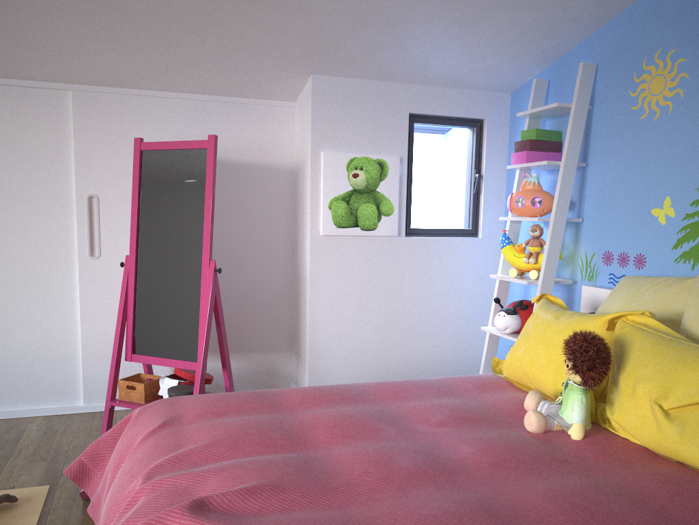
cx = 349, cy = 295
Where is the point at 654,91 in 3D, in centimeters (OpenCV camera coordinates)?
(129, -86, 256)

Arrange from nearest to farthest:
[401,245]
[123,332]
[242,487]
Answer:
[242,487] < [123,332] < [401,245]

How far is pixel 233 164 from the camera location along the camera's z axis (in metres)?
3.45

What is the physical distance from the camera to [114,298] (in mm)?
3342

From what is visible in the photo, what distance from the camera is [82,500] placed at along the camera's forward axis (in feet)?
7.67

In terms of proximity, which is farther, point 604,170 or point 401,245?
point 401,245

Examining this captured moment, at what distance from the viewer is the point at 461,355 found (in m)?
3.67

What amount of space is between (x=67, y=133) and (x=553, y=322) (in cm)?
261

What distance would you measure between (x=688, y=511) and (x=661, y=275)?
4.60 feet

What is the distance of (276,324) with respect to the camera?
365 cm

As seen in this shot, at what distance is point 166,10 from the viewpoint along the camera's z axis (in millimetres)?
2516

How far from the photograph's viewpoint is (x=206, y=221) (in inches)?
115

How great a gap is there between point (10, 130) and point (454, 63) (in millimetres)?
2309

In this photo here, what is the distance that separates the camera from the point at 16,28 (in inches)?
102

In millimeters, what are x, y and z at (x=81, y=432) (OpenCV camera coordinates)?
(-1357, 691, 3062)

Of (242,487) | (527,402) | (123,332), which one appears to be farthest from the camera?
(123,332)

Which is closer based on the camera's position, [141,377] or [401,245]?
[141,377]

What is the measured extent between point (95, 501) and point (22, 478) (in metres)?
0.78

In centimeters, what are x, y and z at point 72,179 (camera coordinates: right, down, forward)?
(-147, -62, 322)

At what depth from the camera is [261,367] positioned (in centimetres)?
366

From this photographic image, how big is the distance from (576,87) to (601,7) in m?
0.35

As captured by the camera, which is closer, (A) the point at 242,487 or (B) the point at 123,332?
(A) the point at 242,487

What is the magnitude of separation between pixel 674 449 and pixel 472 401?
2.32 feet
